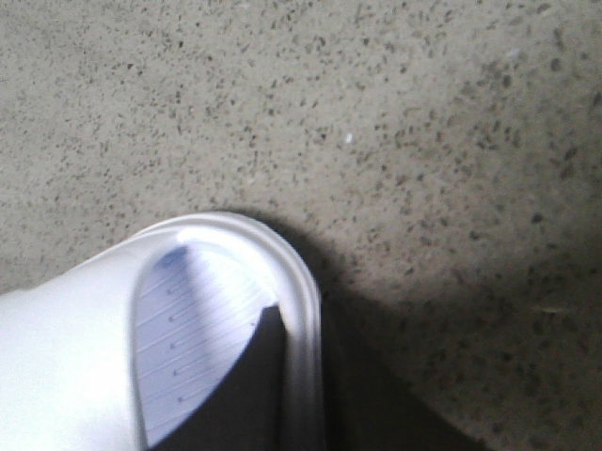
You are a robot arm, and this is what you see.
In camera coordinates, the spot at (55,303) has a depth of 15.9 cm.
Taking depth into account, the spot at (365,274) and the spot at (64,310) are 10.2 cm apart.
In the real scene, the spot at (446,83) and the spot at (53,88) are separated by 20.1 cm, point to point.
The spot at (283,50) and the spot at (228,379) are 11.1 cm apart.
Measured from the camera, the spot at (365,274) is 12.7 cm away.
